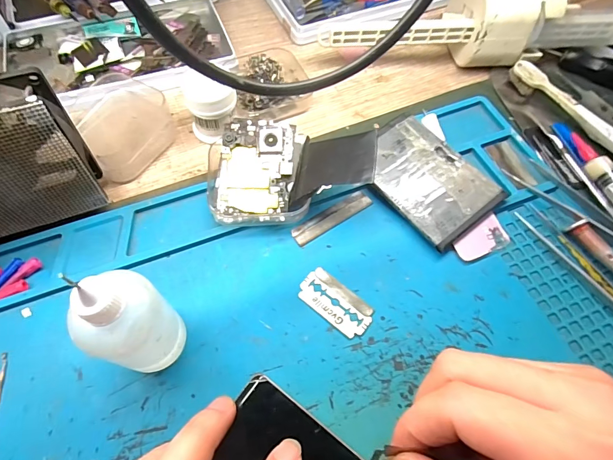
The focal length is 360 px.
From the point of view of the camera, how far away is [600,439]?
12.1 centimetres

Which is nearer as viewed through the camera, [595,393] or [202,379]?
[595,393]

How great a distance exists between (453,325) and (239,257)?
12.7 centimetres

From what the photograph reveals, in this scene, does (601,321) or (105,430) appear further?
(601,321)

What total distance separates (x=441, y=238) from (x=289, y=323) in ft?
0.339

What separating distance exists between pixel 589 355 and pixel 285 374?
16.3cm

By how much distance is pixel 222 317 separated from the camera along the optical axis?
0.197m

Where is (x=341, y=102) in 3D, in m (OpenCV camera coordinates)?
(0.027, -0.100, 0.286)

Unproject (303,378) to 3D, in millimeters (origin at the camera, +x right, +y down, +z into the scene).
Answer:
(-2, 77, 186)

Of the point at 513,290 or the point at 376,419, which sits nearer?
the point at 376,419

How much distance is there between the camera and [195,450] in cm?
13.8

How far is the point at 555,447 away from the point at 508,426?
0.013 meters

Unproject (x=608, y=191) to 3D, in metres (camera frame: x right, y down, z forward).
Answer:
(0.192, -0.025, 0.249)

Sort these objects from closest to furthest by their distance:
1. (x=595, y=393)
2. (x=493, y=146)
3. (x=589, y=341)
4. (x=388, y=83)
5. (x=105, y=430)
(x=595, y=393) → (x=105, y=430) → (x=589, y=341) → (x=493, y=146) → (x=388, y=83)

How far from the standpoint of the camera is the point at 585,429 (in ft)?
0.409

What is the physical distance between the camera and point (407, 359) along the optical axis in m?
0.195

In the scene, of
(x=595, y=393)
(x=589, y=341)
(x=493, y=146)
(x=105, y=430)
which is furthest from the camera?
(x=493, y=146)

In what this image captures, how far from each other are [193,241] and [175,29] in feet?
0.681

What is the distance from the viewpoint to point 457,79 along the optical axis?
1.011 feet

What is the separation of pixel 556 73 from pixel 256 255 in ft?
0.953

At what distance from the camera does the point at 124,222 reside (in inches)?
8.35

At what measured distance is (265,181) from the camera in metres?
0.219

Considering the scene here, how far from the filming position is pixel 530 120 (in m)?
0.285
